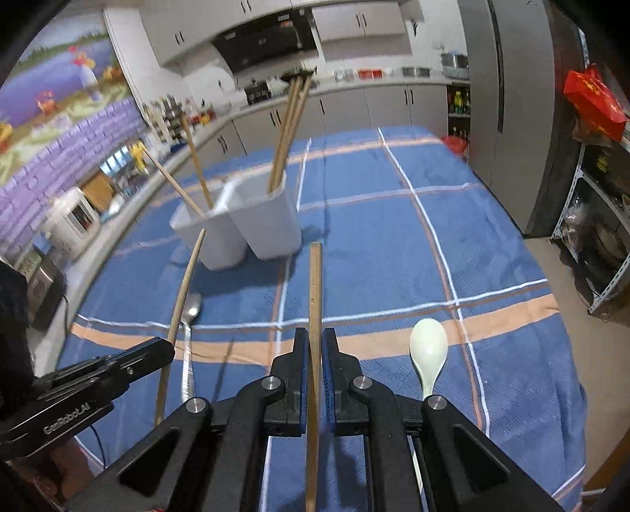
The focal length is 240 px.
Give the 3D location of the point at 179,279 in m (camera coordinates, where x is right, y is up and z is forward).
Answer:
(-0.205, -0.010, 0.338)

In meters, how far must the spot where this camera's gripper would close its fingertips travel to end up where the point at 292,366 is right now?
0.038

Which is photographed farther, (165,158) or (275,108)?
(275,108)

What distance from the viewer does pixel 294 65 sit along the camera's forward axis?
1.761 metres

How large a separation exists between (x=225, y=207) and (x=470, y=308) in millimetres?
279

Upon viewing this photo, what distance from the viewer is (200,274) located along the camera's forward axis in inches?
13.05

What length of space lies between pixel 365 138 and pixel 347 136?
5.6cm

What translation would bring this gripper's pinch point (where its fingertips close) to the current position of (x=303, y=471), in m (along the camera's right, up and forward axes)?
(-0.007, -0.124, 0.017)

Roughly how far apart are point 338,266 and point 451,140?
221.4cm

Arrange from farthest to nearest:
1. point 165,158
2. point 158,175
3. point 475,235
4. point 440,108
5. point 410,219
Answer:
point 440,108 → point 165,158 → point 158,175 → point 410,219 → point 475,235

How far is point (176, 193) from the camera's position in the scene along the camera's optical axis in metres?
0.597

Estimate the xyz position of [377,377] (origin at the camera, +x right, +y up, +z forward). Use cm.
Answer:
(5.6, -8.9, 18.6)

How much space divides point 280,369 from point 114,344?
373mm

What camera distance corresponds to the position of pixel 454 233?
26.1cm

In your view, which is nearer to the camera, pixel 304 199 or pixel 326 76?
pixel 304 199

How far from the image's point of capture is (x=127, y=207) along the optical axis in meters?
0.847

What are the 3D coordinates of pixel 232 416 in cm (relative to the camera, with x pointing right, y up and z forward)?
(-2.4, -4.4, 6.2)

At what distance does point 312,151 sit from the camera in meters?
0.518

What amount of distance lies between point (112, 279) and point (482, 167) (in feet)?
7.087

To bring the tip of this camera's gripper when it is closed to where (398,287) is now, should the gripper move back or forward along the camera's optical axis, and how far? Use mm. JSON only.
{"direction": "forward", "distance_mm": 109}

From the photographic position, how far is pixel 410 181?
0.353 metres

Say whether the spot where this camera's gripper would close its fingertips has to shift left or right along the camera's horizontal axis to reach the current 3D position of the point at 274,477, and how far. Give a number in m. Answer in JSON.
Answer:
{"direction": "left", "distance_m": 0.032}

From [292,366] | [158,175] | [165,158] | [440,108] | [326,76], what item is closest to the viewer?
[292,366]

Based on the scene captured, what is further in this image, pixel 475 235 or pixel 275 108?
pixel 275 108

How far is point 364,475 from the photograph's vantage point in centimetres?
13.5

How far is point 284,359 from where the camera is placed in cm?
9.6

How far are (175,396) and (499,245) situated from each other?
0.420m
